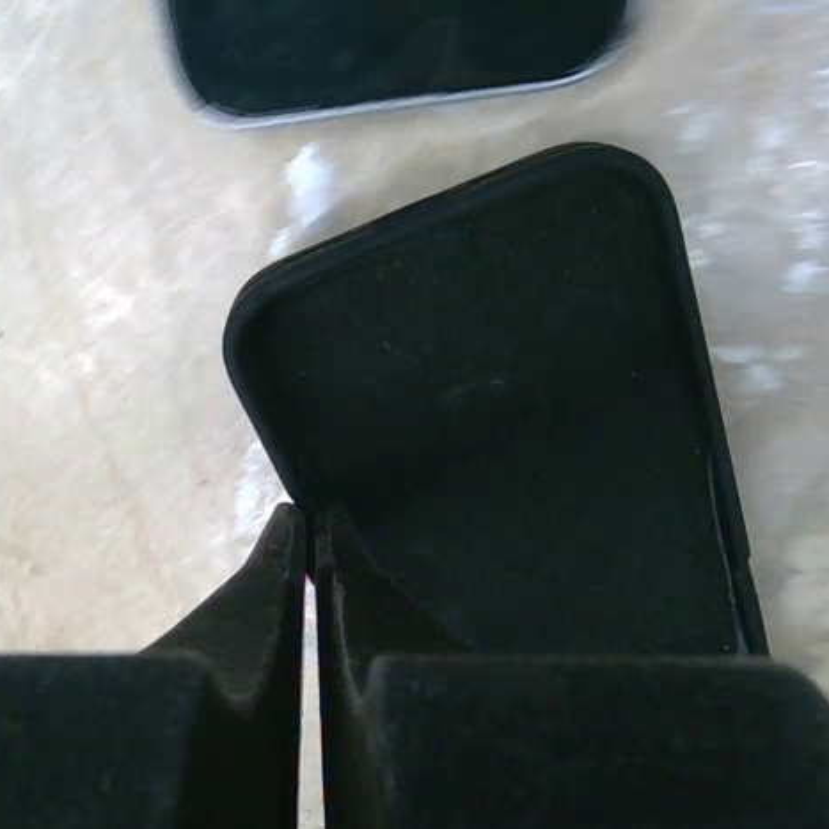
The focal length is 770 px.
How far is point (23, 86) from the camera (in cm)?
13.8
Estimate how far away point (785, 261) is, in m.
0.127
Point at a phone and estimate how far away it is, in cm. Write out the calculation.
Position in the image: (286, 61)
Endpoints: (178, 62), (604, 62)
Apparent span = 604 − 178 = 426 px
Actual span ≈ 6.4 cm
Depth = focal length × actual span ÷ apparent span = 770 × 6.4 ÷ 426 = 11.6 cm
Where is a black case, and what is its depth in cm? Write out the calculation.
Position in the image: (469, 371)
Endpoints: (284, 480), (715, 389)
Apparent span = √((715 − 284)² + (480 − 389)²) = 441 px
Actual span ≈ 8.1 cm
Depth = focal length × actual span ÷ apparent span = 770 × 8.1 ÷ 441 = 14.1 cm
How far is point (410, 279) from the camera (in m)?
0.134
